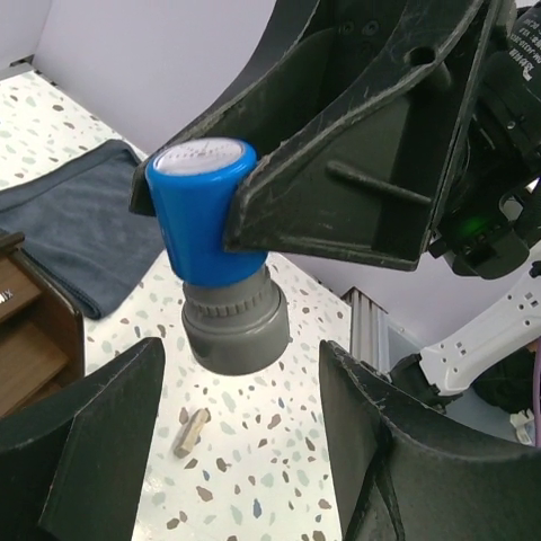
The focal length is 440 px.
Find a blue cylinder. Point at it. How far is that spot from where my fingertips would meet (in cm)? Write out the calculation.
Where the fingertips would meet: pixel (239, 346), depth ~ 14.8 cm
Blue cylinder: pixel (195, 175), depth ~ 9.8 cm
Forward = object depth - fingertip depth = 9.8 - 14.8 = -5.0 cm
Right of the fingertips ~ -0.7 cm
Down from the fingertips ~ -4.6 cm
Total distance = sqrt(forward**2 + right**2 + down**2) = sqrt((-5.0)**2 + (-0.7)**2 + (-4.6)**2) = 6.8 cm
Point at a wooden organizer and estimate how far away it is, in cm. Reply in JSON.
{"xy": [10, 349], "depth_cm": 33.6}
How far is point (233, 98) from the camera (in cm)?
13.8
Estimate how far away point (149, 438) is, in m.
0.130
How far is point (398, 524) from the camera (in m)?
0.065
